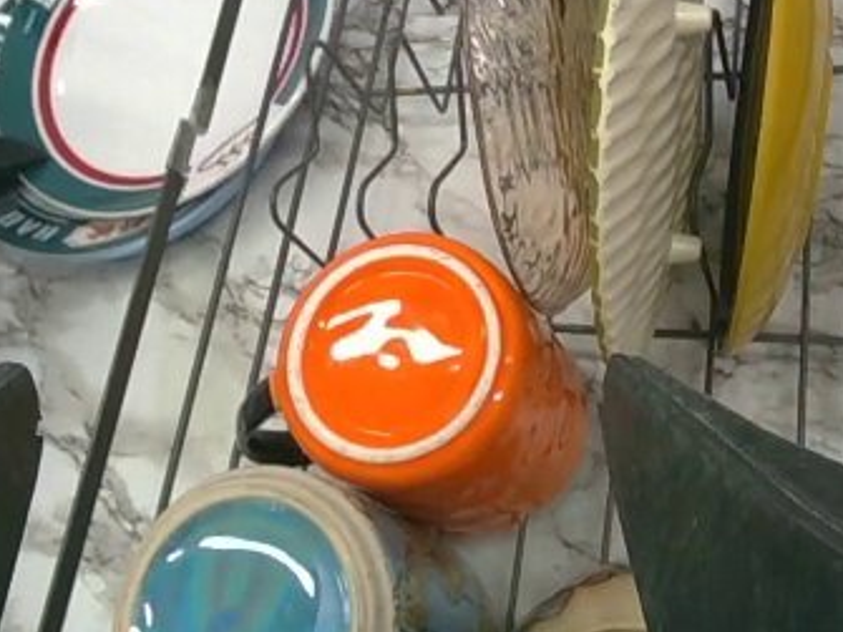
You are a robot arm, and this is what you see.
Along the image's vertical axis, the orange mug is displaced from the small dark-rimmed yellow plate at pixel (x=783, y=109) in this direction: down.
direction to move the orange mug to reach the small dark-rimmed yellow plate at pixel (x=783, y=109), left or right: right
